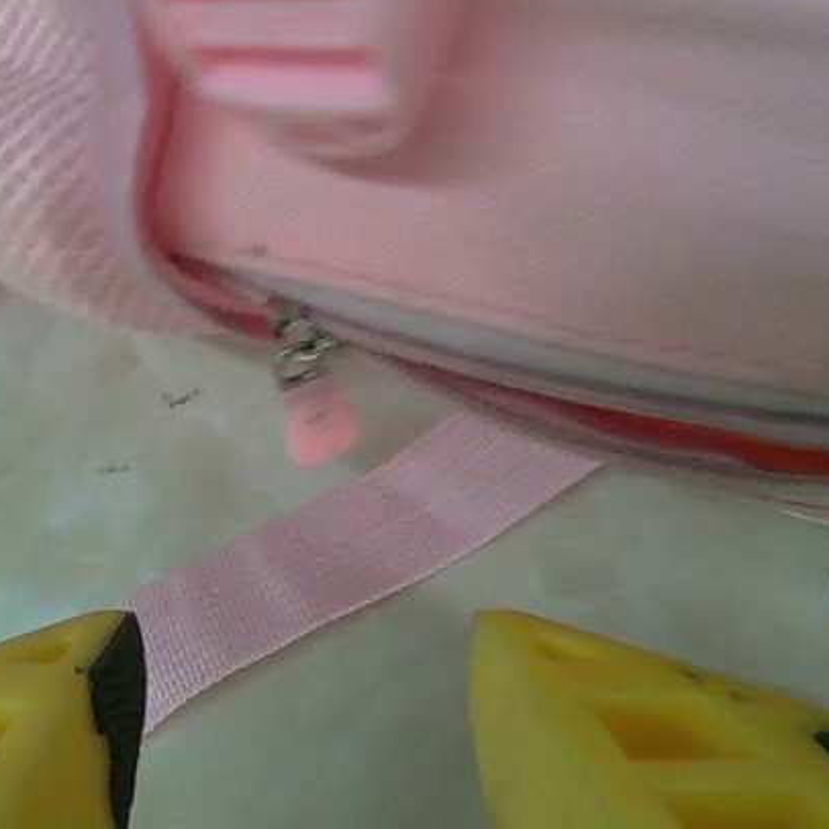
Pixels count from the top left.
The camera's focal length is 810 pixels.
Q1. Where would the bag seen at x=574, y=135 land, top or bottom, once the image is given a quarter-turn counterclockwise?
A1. Top

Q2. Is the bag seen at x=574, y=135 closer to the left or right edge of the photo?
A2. Right

